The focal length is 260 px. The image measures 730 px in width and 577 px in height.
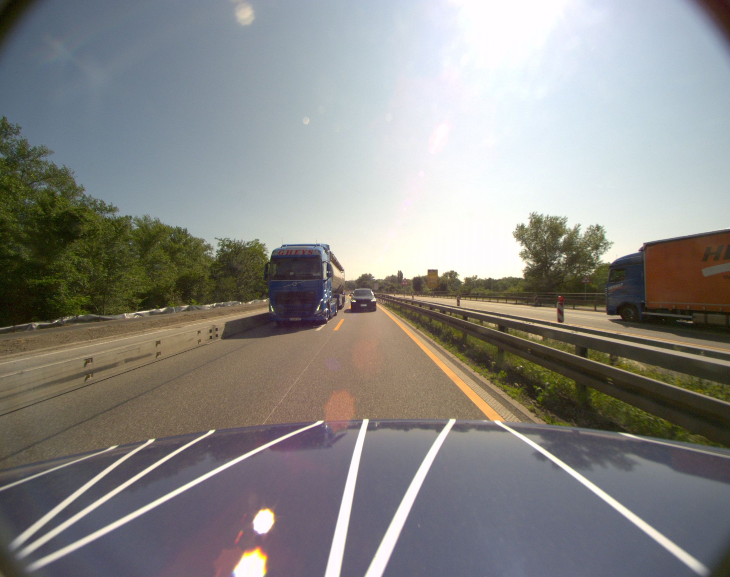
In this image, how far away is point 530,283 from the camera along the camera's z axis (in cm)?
3599

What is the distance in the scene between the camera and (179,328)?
42.1 feet

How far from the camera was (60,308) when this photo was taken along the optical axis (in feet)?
42.4

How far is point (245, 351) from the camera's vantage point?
734cm

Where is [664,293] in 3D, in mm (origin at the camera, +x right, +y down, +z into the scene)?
(13722, 110, 11800)

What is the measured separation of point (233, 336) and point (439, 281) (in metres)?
73.4

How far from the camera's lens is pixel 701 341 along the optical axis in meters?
9.34

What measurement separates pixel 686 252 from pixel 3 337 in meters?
28.7

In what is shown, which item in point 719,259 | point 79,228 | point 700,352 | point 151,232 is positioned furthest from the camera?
point 151,232

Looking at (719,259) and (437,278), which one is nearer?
(719,259)

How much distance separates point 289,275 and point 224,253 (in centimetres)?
3045

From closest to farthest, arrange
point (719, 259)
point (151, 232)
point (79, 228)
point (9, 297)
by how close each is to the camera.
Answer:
point (719, 259), point (9, 297), point (79, 228), point (151, 232)

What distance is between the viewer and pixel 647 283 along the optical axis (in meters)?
12.5

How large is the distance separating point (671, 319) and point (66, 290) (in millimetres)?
28616

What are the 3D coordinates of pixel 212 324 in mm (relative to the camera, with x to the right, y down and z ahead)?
(-8472, 1824, 14119)

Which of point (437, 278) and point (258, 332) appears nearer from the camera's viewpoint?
point (258, 332)

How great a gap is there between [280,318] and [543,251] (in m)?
35.5

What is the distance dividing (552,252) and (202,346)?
38720 mm

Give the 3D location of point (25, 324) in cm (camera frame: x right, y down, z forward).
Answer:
(-1655, 161, 1245)

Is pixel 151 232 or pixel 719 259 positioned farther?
pixel 151 232

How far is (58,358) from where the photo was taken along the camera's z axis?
7.32 metres

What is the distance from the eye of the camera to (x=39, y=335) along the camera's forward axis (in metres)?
9.95

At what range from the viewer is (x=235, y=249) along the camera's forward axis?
112 ft
